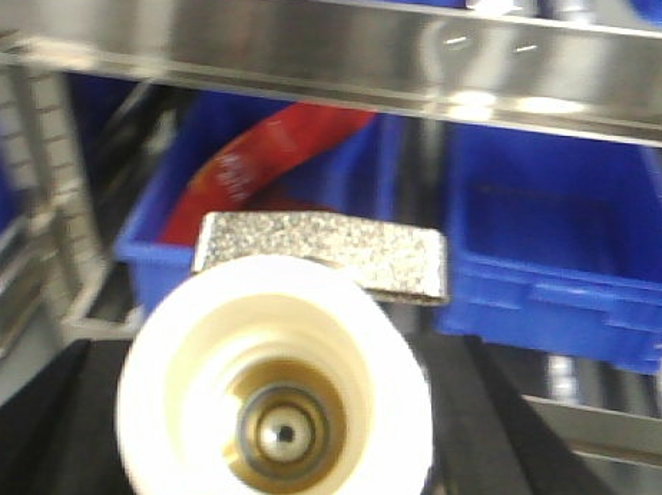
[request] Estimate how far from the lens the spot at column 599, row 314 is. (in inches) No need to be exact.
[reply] 42
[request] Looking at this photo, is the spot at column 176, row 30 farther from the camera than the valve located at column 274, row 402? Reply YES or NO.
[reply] YES
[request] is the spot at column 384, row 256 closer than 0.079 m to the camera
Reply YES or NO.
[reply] NO
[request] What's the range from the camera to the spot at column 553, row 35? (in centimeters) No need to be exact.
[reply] 60
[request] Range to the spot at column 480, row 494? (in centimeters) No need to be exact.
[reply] 9
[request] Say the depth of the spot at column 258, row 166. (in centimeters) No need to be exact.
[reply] 121
